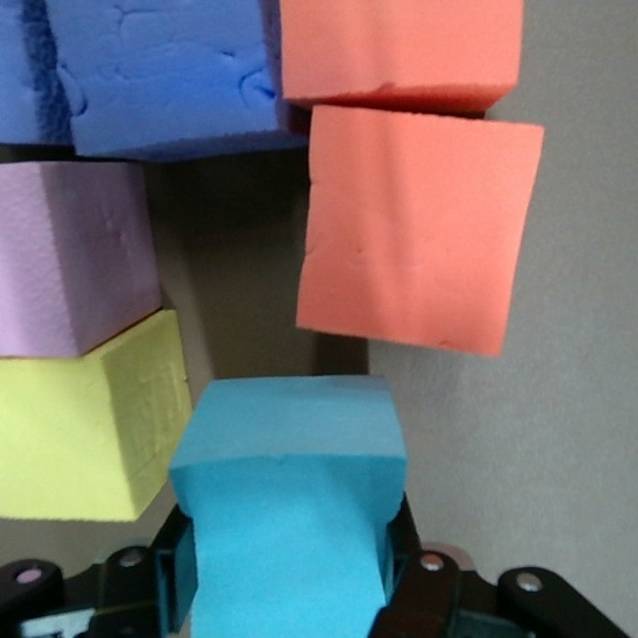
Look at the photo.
If the blue block located at (171, 81) were exchanged with the light-blue block located at (289, 464), would the blue block located at (171, 81) have to travel rightward in the camera's view?

Yes

Starting at the blue block located at (171, 81) in the picture, which horizontal direction leads away from the orange matte cube located at (420, 198), right or left?

Left

Project the centers of the orange matte cube located at (420, 198) and the light-blue block located at (289, 464) onto the image's horizontal axis. Which end of the resulting interval, right or left, comes from the orange matte cube located at (420, 198)?

Right

Scanning the photo from top to bottom, do you reach the light-blue block located at (289, 464) before the blue block located at (171, 81)?

No

